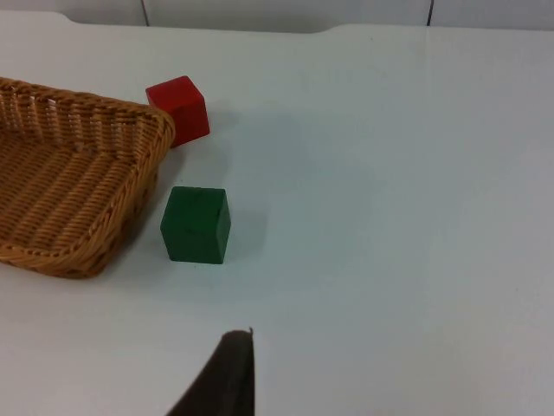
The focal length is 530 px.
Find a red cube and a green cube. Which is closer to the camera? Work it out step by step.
Red cube: pixel (177, 97), depth ≈ 55.5 cm
Green cube: pixel (195, 227), depth ≈ 44.4 cm
Compare the depths: 44.4 < 55.5
Answer: green cube
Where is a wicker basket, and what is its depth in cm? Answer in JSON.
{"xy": [81, 155], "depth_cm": 55.9}
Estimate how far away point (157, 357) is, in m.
0.421
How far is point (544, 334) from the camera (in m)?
0.418
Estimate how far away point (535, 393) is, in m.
0.388
